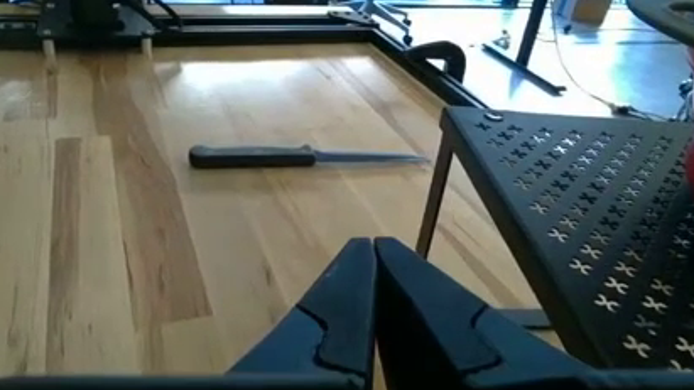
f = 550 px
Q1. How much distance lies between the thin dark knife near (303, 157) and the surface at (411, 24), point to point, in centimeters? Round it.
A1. 342

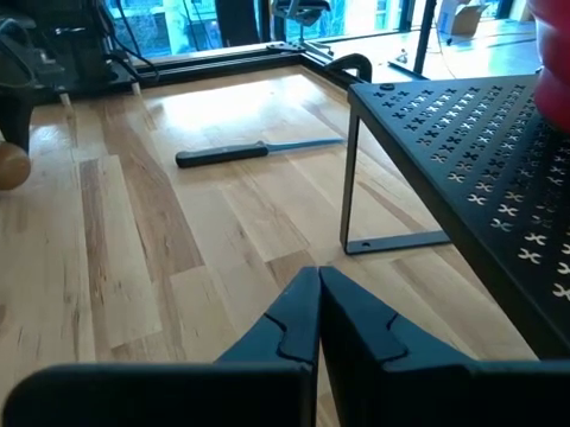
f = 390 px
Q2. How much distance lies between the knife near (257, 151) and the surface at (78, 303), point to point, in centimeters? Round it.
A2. 25

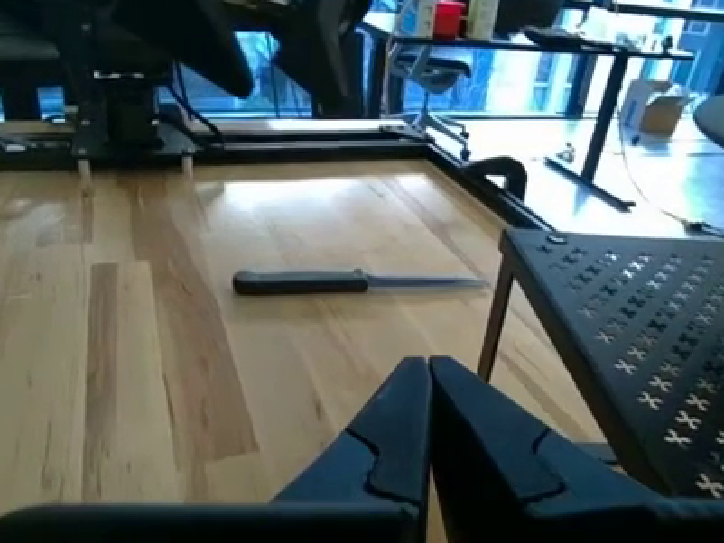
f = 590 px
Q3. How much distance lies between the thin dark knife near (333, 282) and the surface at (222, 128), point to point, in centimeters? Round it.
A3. 40

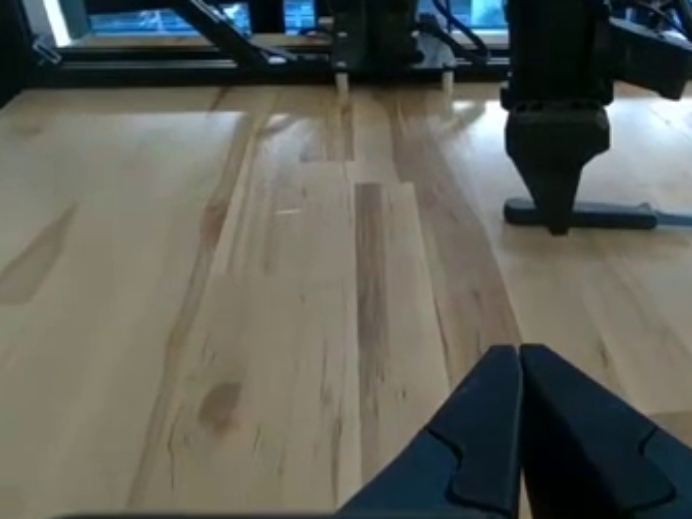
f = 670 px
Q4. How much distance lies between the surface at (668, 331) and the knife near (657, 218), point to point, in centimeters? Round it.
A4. 12

